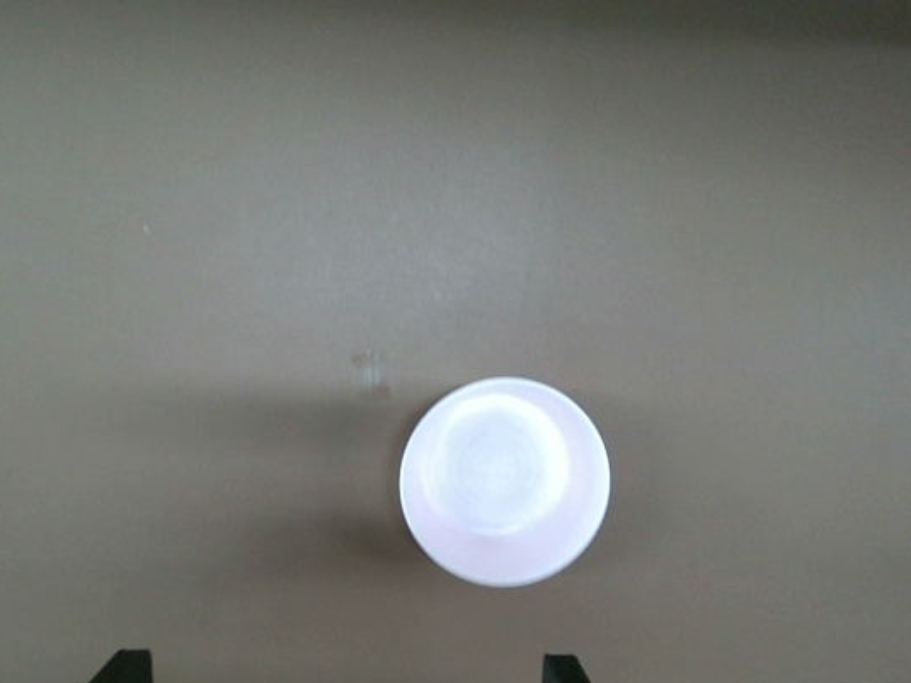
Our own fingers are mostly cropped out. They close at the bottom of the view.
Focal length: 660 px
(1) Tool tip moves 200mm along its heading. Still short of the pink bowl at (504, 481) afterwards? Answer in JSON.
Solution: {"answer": true}
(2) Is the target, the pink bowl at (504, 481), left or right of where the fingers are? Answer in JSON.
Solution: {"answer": "right"}
